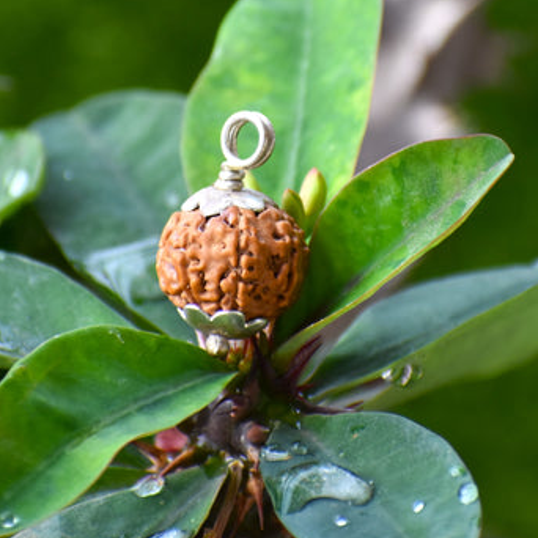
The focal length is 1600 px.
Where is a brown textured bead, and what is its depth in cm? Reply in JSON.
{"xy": [233, 261], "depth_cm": 17.7}
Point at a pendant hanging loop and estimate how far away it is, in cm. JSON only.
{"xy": [230, 148], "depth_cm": 18.7}
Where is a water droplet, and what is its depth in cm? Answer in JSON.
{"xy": [321, 486], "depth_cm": 16.9}
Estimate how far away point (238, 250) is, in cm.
17.7
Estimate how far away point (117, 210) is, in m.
0.212
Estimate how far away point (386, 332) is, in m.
0.201
